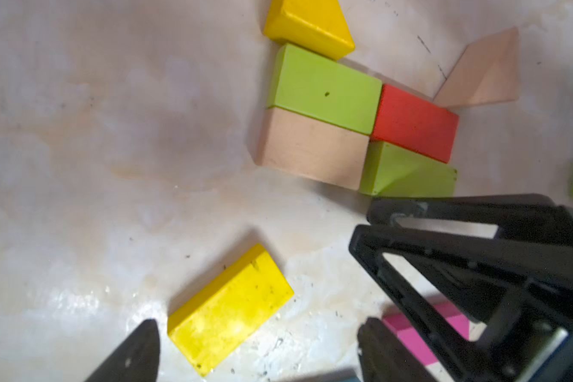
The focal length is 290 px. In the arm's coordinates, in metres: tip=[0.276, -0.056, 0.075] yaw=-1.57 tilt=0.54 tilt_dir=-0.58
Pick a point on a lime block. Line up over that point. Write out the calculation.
Lime block: pixel (326, 95)
Where the gripper would land: (226, 274)
Error right in the image: about 0.053 m
Error up in the image: about 0.087 m
Image right, in the arm's axes = (cos(yaw), sin(yaw)) = (cos(-1.57), sin(-1.57)) = (0.001, -1.000)
Image up, in the arm's axes = (-sin(yaw), cos(yaw)) = (1.000, 0.001)
Move = error right * image right + error up * image up = 0.053 * (0.001, -1.000) + 0.087 * (1.000, 0.001) = (0.087, -0.053) m
Target = tip + move = (0.276, -0.056) + (0.087, -0.053) = (0.363, -0.109) m
Distance to move = sqrt(0.087^2 + (-0.053)^2) = 0.102 m
Lined up already (within 0.02 m)? 0.102 >= 0.02, so no
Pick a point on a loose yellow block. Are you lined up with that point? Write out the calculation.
Loose yellow block: pixel (231, 309)
Where the gripper would land: (226, 274)
Error right in the image: about 0.002 m
Error up in the image: about -0.015 m
Image right, in the arm's axes = (cos(yaw), sin(yaw)) = (cos(-1.57), sin(-1.57)) = (0.001, -1.000)
Image up, in the arm's axes = (-sin(yaw), cos(yaw)) = (1.000, 0.001)
Move = error right * image right + error up * image up = 0.002 * (0.001, -1.000) + (-0.015) * (1.000, 0.001) = (-0.015, -0.002) m
Target = tip + move = (0.276, -0.056) + (-0.015, -0.002) = (0.261, -0.058) m
Distance to move = sqrt((-0.015)^2 + (-0.002)^2) = 0.015 m
Lined up (within 0.02 m)? 0.015 < 0.02, so yes
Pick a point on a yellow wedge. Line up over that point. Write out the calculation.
Yellow wedge: pixel (307, 3)
Where the gripper would land: (226, 274)
Error right in the image: about 0.033 m
Error up in the image: about 0.121 m
Image right, in the arm's axes = (cos(yaw), sin(yaw)) = (cos(-1.57), sin(-1.57)) = (0.001, -1.000)
Image up, in the arm's axes = (-sin(yaw), cos(yaw)) = (1.000, 0.001)
Move = error right * image right + error up * image up = 0.033 * (0.001, -1.000) + 0.121 * (1.000, 0.001) = (0.121, -0.033) m
Target = tip + move = (0.276, -0.056) + (0.121, -0.033) = (0.397, -0.089) m
Distance to move = sqrt(0.121^2 + (-0.033)^2) = 0.125 m
Lined up already (within 0.02 m)? 0.125 >= 0.02, so no
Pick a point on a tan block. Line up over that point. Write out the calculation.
Tan block: pixel (311, 151)
Where the gripper would land: (226, 274)
Error right in the image: about 0.045 m
Error up in the image: about 0.059 m
Image right, in the arm's axes = (cos(yaw), sin(yaw)) = (cos(-1.57), sin(-1.57)) = (0.001, -1.000)
Image up, in the arm's axes = (-sin(yaw), cos(yaw)) = (1.000, 0.001)
Move = error right * image right + error up * image up = 0.045 * (0.001, -1.000) + 0.059 * (1.000, 0.001) = (0.059, -0.045) m
Target = tip + move = (0.276, -0.056) + (0.059, -0.045) = (0.335, -0.101) m
Distance to move = sqrt(0.059^2 + (-0.045)^2) = 0.074 m
Lined up already (within 0.02 m)? 0.074 >= 0.02, so no
